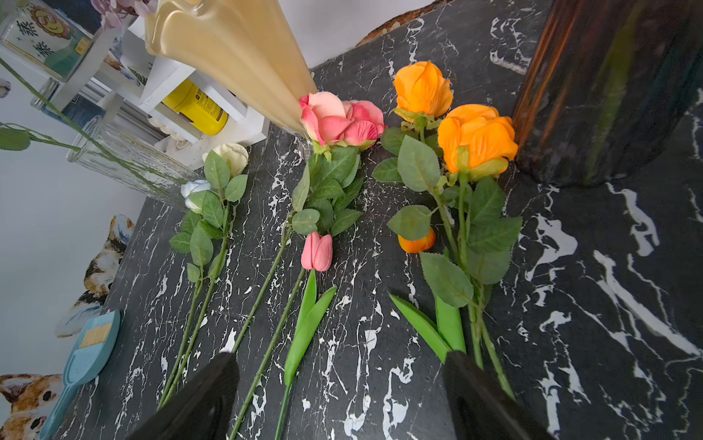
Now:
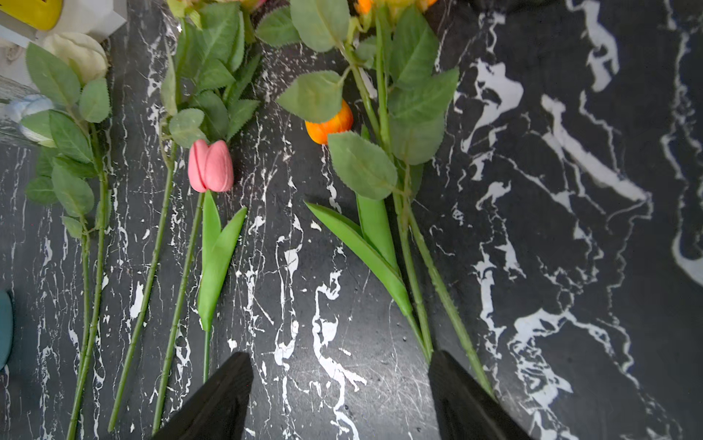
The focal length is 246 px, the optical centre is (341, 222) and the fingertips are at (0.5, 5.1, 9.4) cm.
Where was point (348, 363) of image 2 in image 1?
out of view
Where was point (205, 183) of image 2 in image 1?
[313, 264]
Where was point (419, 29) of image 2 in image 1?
[492, 189]
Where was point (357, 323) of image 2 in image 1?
[426, 411]
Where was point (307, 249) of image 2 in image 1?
[385, 332]
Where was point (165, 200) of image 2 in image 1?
[272, 267]
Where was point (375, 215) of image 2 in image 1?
[451, 318]
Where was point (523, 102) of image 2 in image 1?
[578, 252]
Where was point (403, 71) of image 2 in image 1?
[478, 214]
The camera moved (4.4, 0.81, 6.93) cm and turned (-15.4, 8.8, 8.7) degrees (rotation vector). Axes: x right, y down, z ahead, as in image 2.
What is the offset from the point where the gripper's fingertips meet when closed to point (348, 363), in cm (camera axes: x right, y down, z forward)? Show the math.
In image 1: out of view, so can't triangulate
Estimated depth: about 18.8 cm
Right of the camera: about 0.6 cm
Down from the camera: about 10.0 cm
From the fingertips = (right, down, depth) - fingertips = (0.6, 10.0, 18.8) - (0.5, 5.1, 9.4) = (0.1, 4.9, 9.4) cm
Between the fingers? no
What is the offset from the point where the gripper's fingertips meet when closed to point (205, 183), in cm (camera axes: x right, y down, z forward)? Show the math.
In image 1: (313, 264)
Lens distortion: small
Without the rotation = (313, 264) rotated by (15.4, -8.8, -8.7) degrees = (276, 205)
Disparity in x = 276 - 205 = 71 px
Pixels from centre = 276 - 341 = -65 px
Depth = (focal length * move right - pixels from centre * move ahead) / disparity = (246 * 4.4 - (-65) * 6.93) / 71 = (1082.4 - (-450.45)) / 71 = 1532.85 / 71 = 21.6 cm
Right of the camera: about -11.9 cm
Down from the camera: about -3.2 cm
From the fingertips = (right, down, depth) - fingertips = (-11.9, -3.2, 21.6) - (0.5, 5.1, 9.4) = (-12.4, -8.3, 12.2) cm
Between the fingers? no
